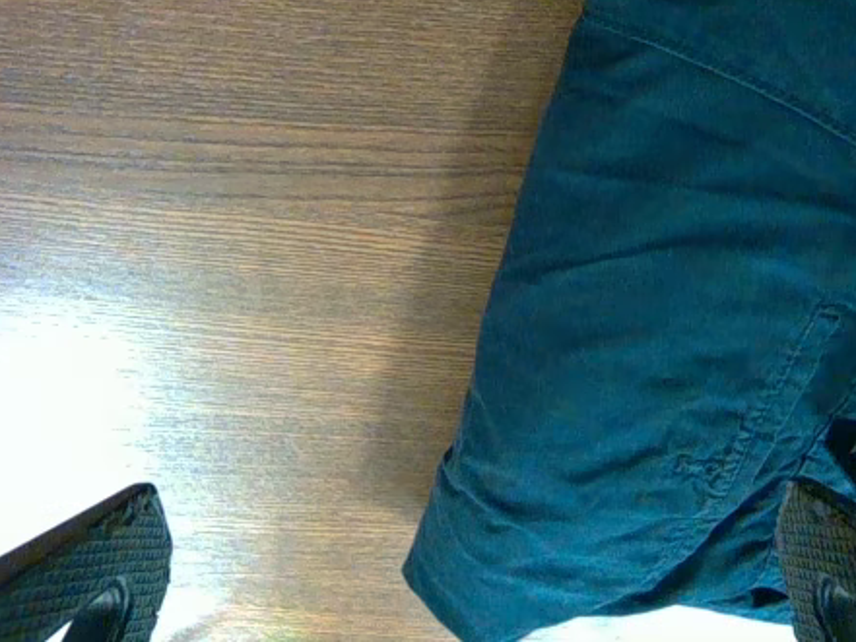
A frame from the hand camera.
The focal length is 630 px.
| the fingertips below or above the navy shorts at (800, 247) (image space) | Below |
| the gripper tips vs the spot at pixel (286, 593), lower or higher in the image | Higher |
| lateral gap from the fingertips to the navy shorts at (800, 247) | Right 12.7 cm |
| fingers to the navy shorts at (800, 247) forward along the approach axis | 15.8 cm |
